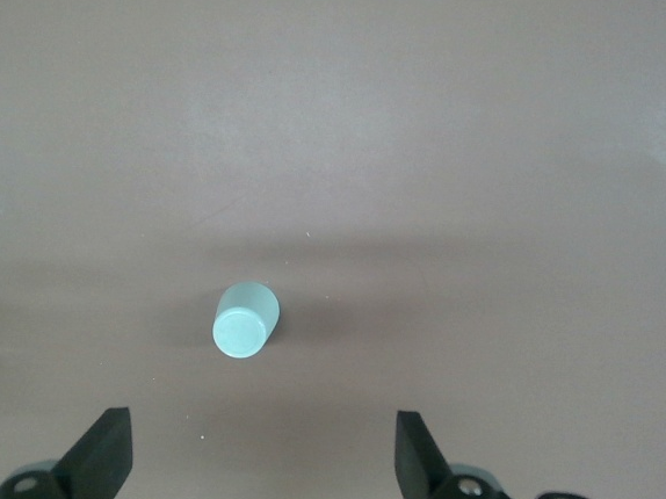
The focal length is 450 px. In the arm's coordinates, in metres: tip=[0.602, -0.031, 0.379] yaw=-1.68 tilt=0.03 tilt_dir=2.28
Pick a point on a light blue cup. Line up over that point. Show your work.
Light blue cup: at (246, 317)
Going straight down, the gripper lands at: (293, 263)
Error right in the image ≈ -0.047 m
Error up in the image ≈ -0.043 m
Image right, in the arm's axes = (cos(yaw), sin(yaw)) = (cos(-1.68), sin(-1.68)) = (-0.109, -0.994)
Image up, in the arm's axes = (-sin(yaw), cos(yaw)) = (0.994, -0.109)
Move = error right * image right + error up * image up = -0.047 * (-0.109, -0.994) + (-0.043) * (0.994, -0.109) = (-0.038, 0.051) m
Goal = tip + move = (0.602, -0.031) + (-0.038, 0.051) = (0.564, 0.020) m
Distance to move = sqrt((-0.038)^2 + 0.051^2) = 0.064 m
Lined up before the move (within 0.02 m)? 0.064 >= 0.02, so no
